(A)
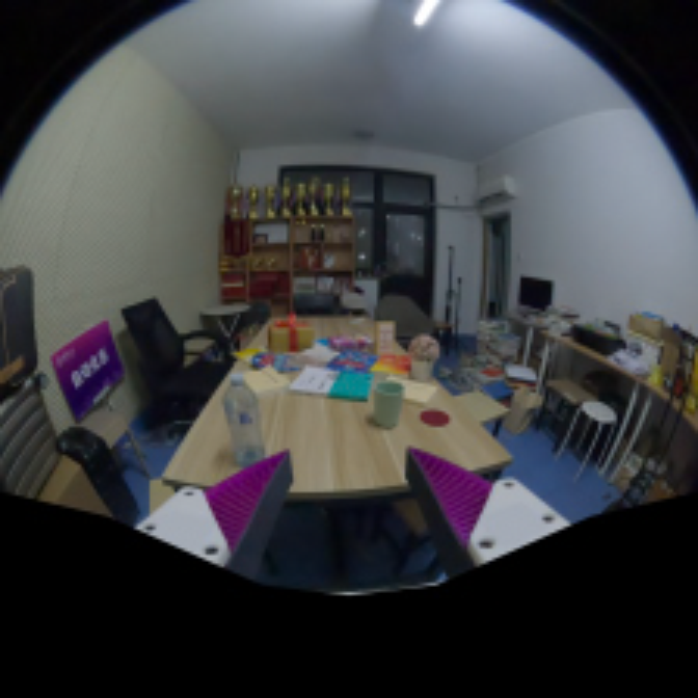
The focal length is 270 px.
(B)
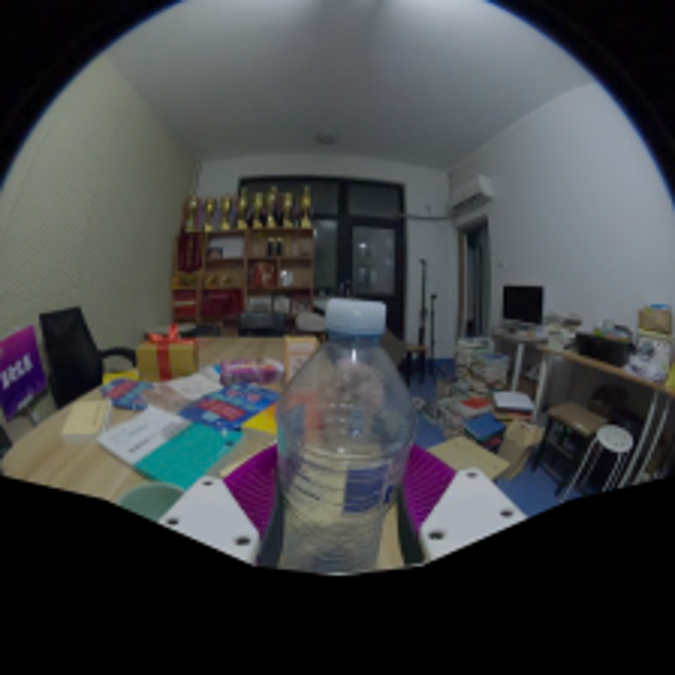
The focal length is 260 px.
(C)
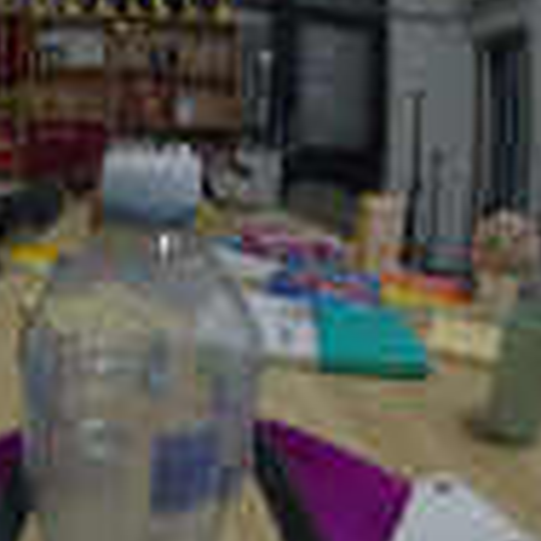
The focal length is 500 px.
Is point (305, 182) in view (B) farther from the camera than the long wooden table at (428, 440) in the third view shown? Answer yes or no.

Yes

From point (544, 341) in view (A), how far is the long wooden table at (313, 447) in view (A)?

3.16 meters

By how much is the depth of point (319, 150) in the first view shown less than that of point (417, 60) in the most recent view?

0.59 meters

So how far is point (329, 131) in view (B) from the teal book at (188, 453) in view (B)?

3.36 meters

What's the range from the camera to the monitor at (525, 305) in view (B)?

2.03 meters

